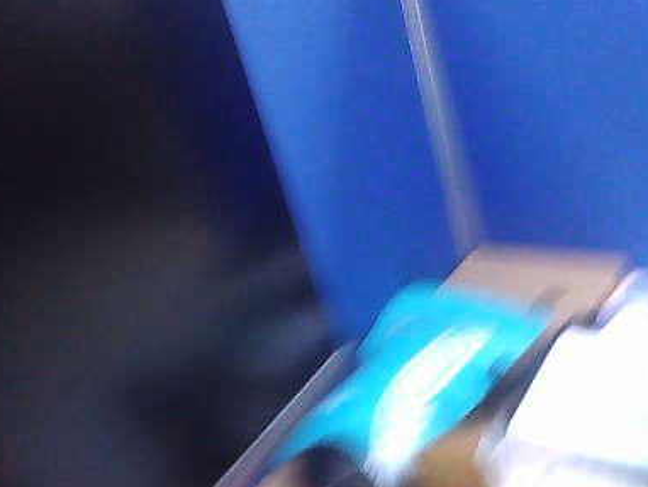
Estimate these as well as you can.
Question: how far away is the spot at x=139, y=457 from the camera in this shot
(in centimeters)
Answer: The spot at x=139, y=457 has a depth from the camera of 37.9 cm.

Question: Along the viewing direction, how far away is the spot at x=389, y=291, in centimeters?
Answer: In camera coordinates, the spot at x=389, y=291 has a depth of 75.9 cm.

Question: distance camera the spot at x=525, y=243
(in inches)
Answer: In this image, the depth of the spot at x=525, y=243 is roughly 32.2 in.

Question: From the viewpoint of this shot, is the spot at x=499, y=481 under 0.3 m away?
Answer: No

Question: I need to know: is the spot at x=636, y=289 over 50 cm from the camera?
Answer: Yes

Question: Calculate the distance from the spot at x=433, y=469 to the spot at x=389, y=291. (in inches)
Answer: In the real scene, the spot at x=433, y=469 and the spot at x=389, y=291 are separated by 10.3 in, point to point.

